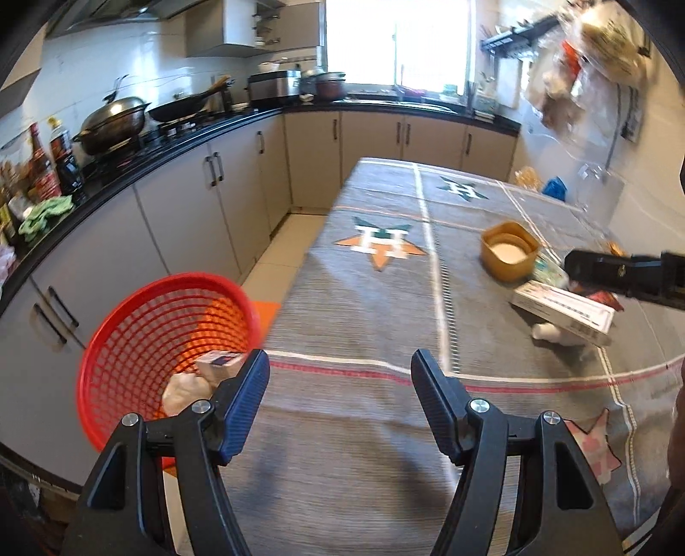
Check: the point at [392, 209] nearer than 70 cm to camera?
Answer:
Yes
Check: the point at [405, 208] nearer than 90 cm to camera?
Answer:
Yes
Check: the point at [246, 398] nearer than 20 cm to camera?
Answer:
Yes
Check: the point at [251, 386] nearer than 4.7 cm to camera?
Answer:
No
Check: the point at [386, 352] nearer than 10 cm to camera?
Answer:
No
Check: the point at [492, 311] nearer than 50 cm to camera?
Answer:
Yes
